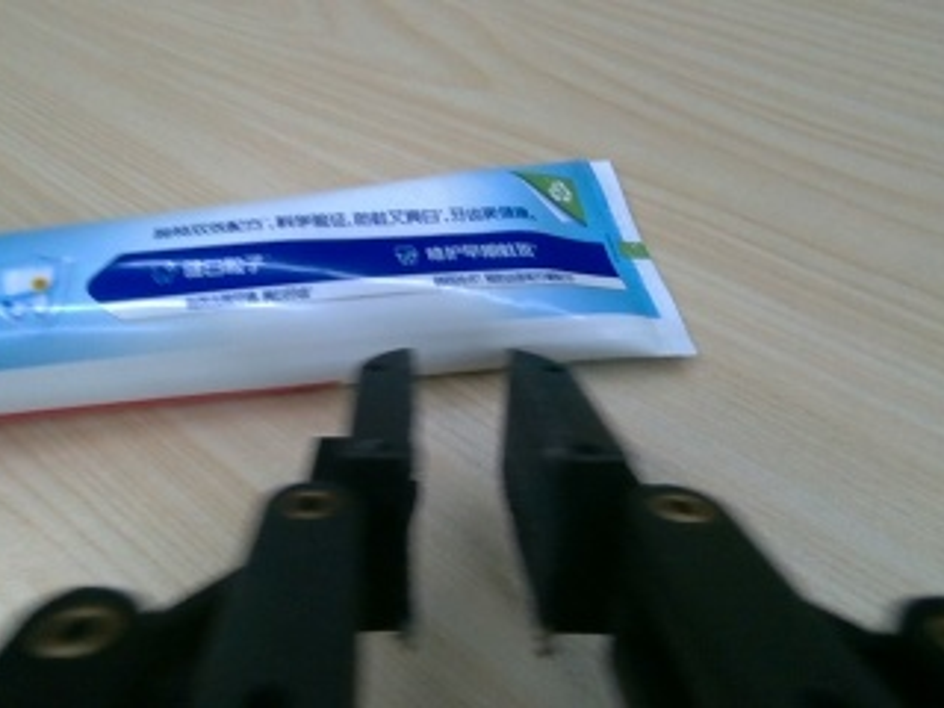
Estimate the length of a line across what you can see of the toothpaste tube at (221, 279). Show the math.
Physical size ~ 3.9 cm
Edges: (215, 209), (232, 391)
Size in the image = sqrt((232 - 215)**2 + (391 - 209)**2) = 183 px
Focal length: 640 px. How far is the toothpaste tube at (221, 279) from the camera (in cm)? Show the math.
Distance = focal length * physical size / size in the image = 640 * 3.9 / 183 = 13.6 cm
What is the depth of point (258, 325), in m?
0.129
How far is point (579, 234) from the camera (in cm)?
15.2
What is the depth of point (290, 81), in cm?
20.1
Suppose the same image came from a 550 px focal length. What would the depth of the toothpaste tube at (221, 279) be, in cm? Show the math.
Distance = focal length * physical size / size in the image = 550 * 3.9 / 183 = 11.7 cm
